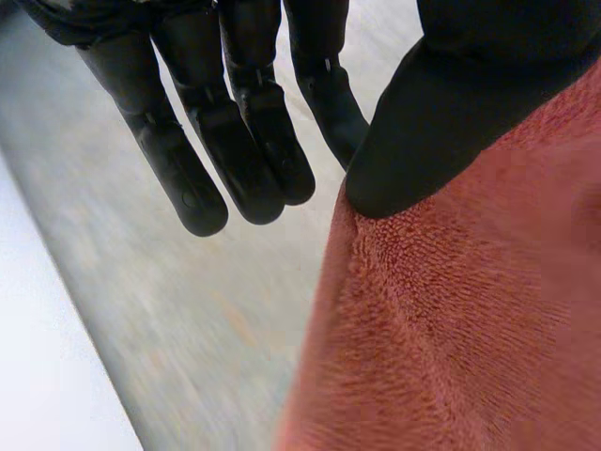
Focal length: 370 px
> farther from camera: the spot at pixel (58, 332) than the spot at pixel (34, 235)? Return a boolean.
False
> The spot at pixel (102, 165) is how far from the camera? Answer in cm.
79.1
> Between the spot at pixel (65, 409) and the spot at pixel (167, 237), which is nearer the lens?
spot at pixel (65, 409)
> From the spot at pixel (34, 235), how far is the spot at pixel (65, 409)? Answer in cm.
40.9
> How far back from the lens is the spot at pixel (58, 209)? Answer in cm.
78.2
